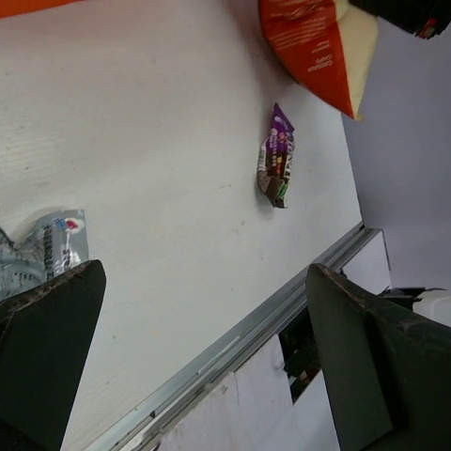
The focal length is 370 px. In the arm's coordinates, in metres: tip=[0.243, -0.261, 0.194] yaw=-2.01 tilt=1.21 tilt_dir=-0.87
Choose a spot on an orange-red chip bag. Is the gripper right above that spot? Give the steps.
Orange-red chip bag: pixel (322, 39)
Where the gripper would land: (31, 272)
Offset right in the image ~ 0.252 m
Offset up in the image ~ 0.260 m
Image right, in the arm's axes = (cos(yaw), sin(yaw)) = (cos(-2.01), sin(-2.01)) = (-0.425, -0.905)
Image up, in the arm's axes = (-sin(yaw), cos(yaw)) = (0.905, -0.425)
Move = offset right * image right + offset up * image up = 0.252 * (-0.425, -0.905) + 0.260 * (0.905, -0.425) = (0.128, -0.339) m
New position = tip + move = (0.243, -0.261) + (0.128, -0.339) = (0.371, -0.600) m
Length of the move = sqrt(0.128**2 + (-0.339)**2) = 0.362 m
Lined up (within 0.02 m)? 0.362 >= 0.02, so no
